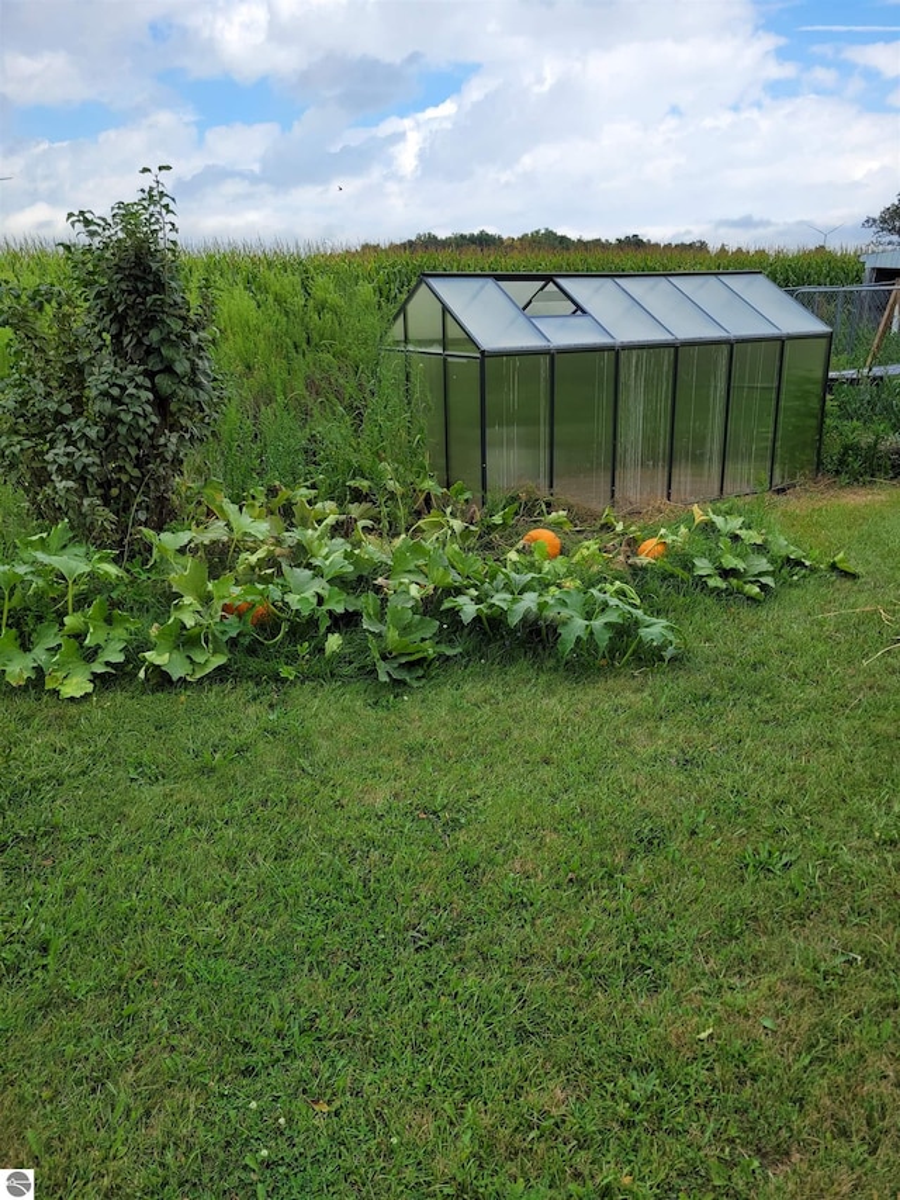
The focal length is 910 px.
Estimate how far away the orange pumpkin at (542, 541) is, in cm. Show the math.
Endpoints: (524, 535), (560, 554)
True span ≈ 26.0 cm
Span in the image = sqrt((560 - 524)^2 + (554 - 535)^2) = 41 px
Distance = focal length * true span / span in the image = 910 * 26.0 / 41 = 577.1 cm
